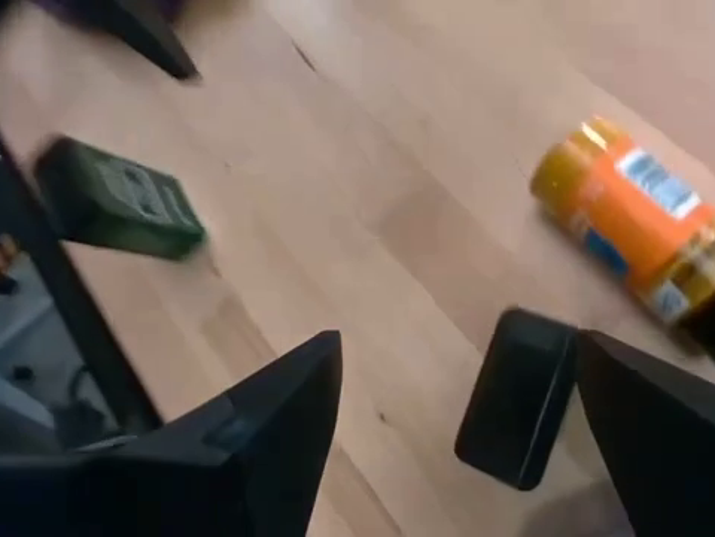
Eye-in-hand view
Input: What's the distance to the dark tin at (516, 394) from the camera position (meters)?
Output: 0.170
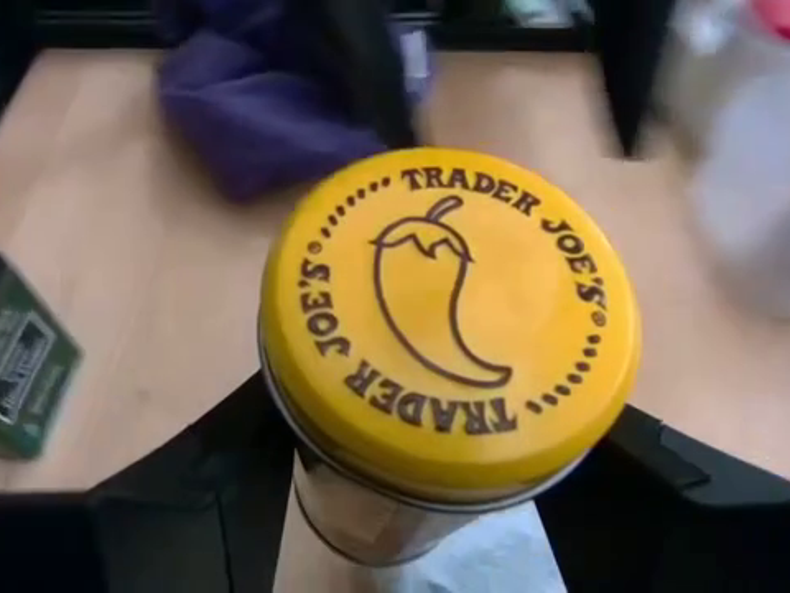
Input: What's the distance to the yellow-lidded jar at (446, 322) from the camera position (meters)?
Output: 0.064
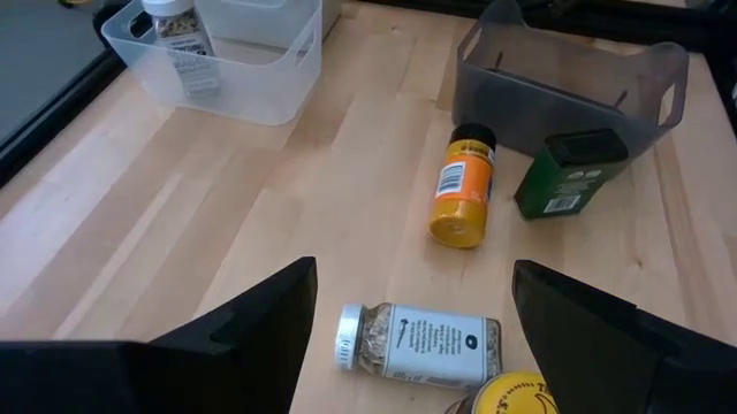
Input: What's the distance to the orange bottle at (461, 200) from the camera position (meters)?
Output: 0.304
